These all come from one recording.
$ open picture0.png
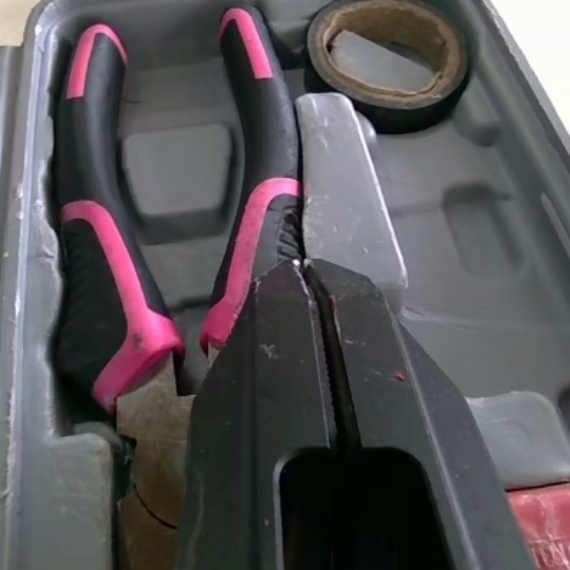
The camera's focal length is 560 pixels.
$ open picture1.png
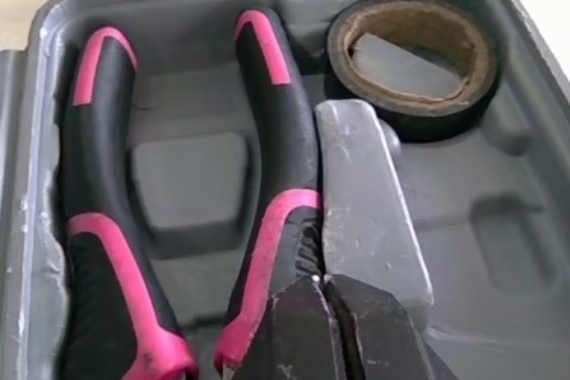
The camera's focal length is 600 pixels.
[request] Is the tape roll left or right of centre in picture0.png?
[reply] right
